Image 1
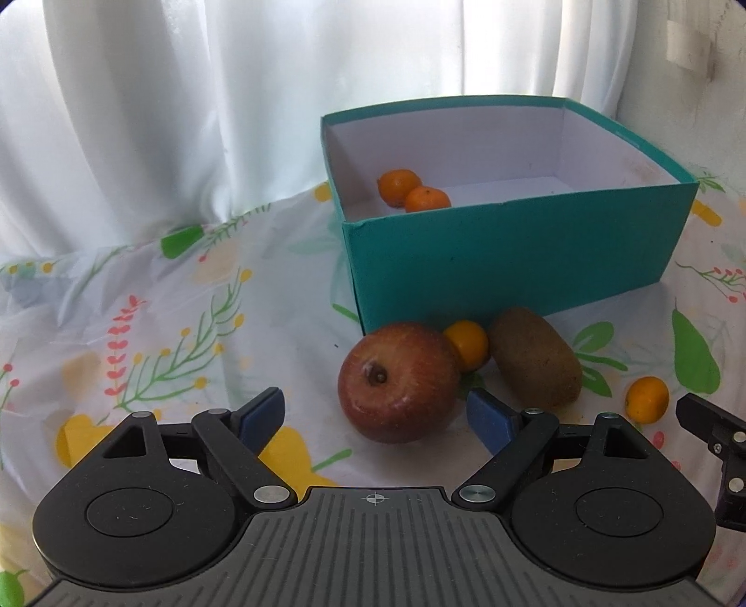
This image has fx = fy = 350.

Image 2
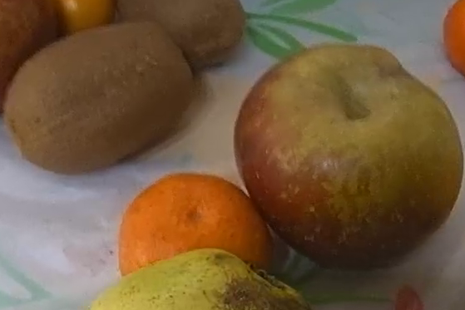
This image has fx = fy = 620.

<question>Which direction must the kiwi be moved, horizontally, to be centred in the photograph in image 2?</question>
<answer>Right.</answer>
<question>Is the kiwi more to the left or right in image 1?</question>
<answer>Right.</answer>
